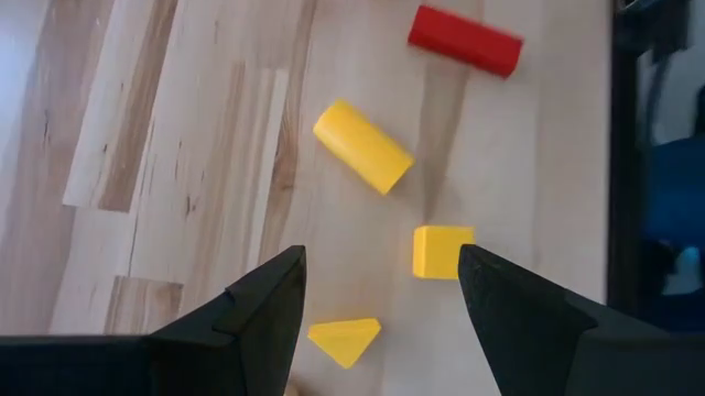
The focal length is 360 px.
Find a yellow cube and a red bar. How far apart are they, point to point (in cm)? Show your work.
Yellow cube: pixel (443, 252), depth ≈ 20.4 cm
Red bar: pixel (465, 41), depth ≈ 23.9 cm
Offset across the image ≈ 13.9 cm
Depth offset = 23.9 - 20.4 = 3.5 cm
Straight-line distance = sqrt(offset across the image^2 + depth offset^2) = sqrt(13.9^2 + 3.5^2) = 14.3 cm
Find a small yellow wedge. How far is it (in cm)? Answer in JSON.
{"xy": [344, 340], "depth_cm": 19.4}
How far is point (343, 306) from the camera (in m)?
0.226
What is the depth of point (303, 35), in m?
0.251
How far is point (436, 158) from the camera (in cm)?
24.1
